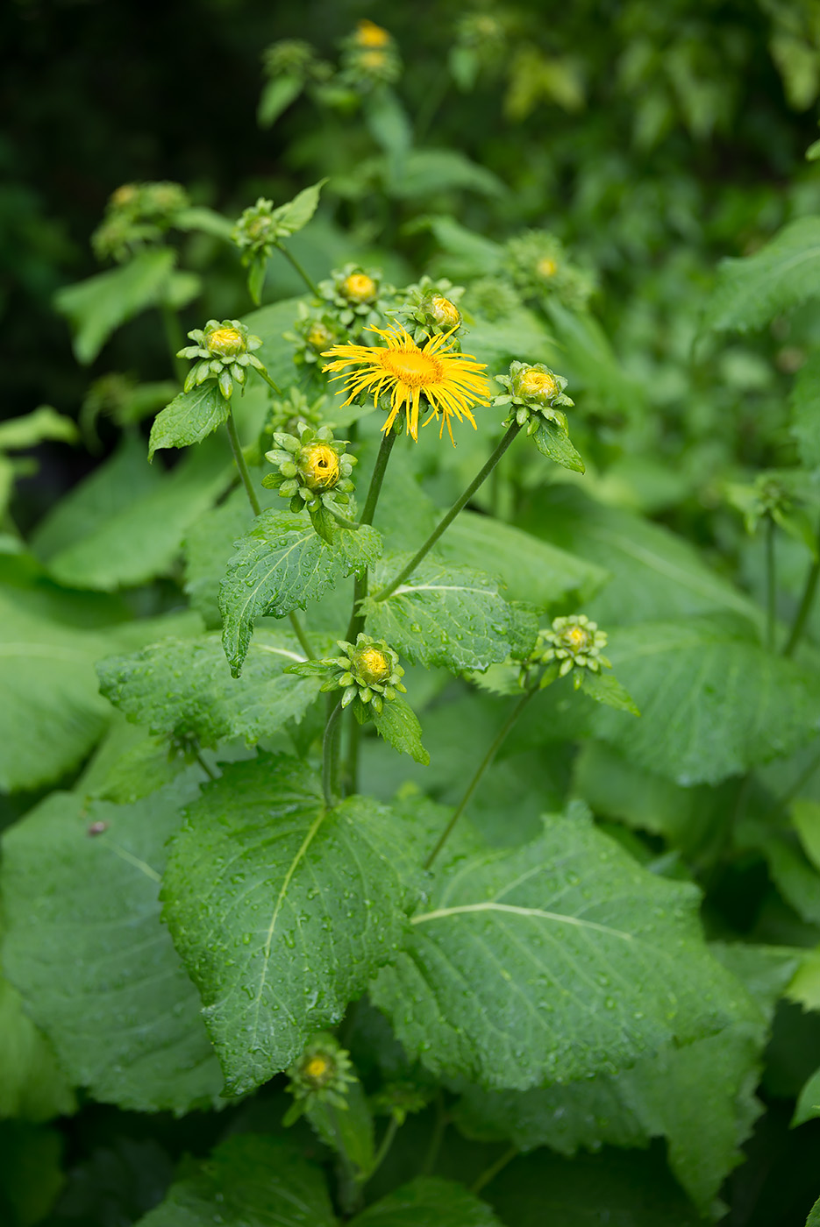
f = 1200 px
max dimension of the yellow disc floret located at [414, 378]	0.07 metres
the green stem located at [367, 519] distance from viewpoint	0.53 metres
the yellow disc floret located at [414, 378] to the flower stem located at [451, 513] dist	0.06 metres
